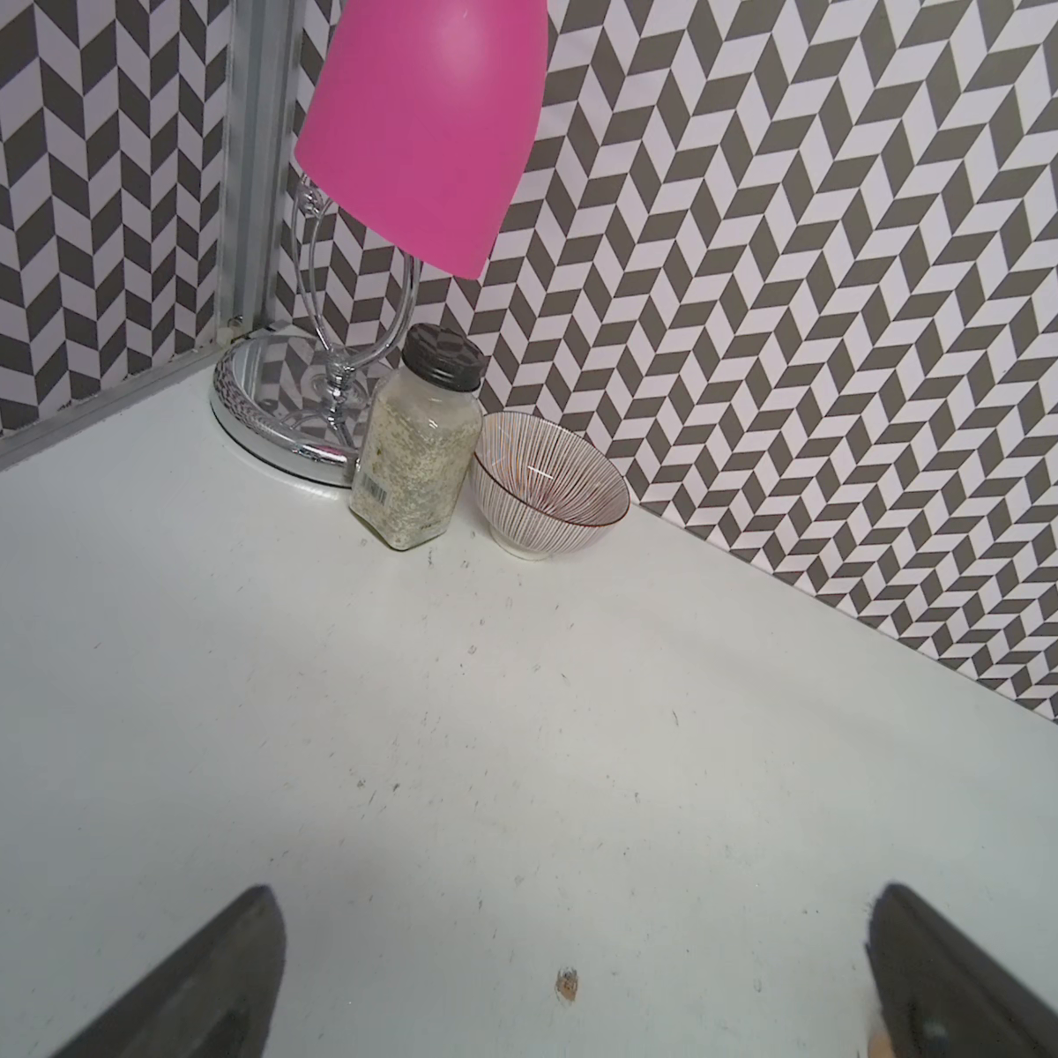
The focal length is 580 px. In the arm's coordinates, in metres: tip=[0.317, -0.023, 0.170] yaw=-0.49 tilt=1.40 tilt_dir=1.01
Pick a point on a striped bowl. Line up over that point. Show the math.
Striped bowl: pixel (545, 487)
Where the gripper would land: below the picture
Gap right in the picture ≈ 0.038 m
Gap up in the picture ≈ 0.347 m
Picture right, in the arm's axes = (cos(yaw), sin(yaw)) = (cos(-0.49), sin(-0.49)) = (0.882, -0.471)
Picture up, in the arm's axes = (-sin(yaw), cos(yaw)) = (0.471, 0.882)
Move = gap right × picture right + gap up × picture up = 0.038 × (0.882, -0.471) + 0.347 × (0.471, 0.882) = (0.197, 0.288) m
Target = tip + move = (0.317, -0.023) + (0.197, 0.288) = (0.514, 0.265) m
Length of the move = √(0.197² + 0.288²) = 0.349 m
Lined up to begin with (within 0.02 m)? 0.349 ≥ 0.02, so no
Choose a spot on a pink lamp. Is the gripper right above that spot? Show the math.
Pink lamp: pixel (421, 130)
Where the gripper would land: below the picture
Gap right in the picture ≈ -0.081 m
Gap up in the picture ≈ 0.216 m
Picture right, in the arm's axes = (cos(yaw), sin(yaw)) = (cos(-0.49), sin(-0.49)) = (0.882, -0.471)
Picture up, in the arm's axes = (-sin(yaw), cos(yaw)) = (0.471, 0.882)
Move = gap right × picture right + gap up × picture up = -0.081 × (0.882, -0.471) + 0.216 × (0.471, 0.882) = (0.030, 0.229) m
Target = tip + move = (0.317, -0.023) + (0.030, 0.229) = (0.347, 0.206) m
Length of the move = √(0.030² + 0.229²) = 0.231 m
Lined up (within 0.02 m)? 0.231 ≥ 0.02, so no
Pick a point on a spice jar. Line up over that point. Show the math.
Spice jar: pixel (413, 460)
Where the gripper would land: below the picture
Gap right in the picture ≈ -0.054 m
Gap up in the picture ≈ 0.251 m
Picture right, in the arm's axes = (cos(yaw), sin(yaw)) = (cos(-0.49), sin(-0.49)) = (0.882, -0.471)
Picture up, in the arm's axes = (-sin(yaw), cos(yaw)) = (0.471, 0.882)
Move = gap right × picture right + gap up × picture up = -0.054 × (0.882, -0.471) + 0.251 × (0.471, 0.882) = (0.071, 0.247) m
Target = tip + move = (0.317, -0.023) + (0.071, 0.247) = (0.388, 0.224) m
Length of the move = √(0.071² + 0.247²) = 0.257 m
Lined up to begin with (within 0.02 m)? 0.257 ≥ 0.02, so no
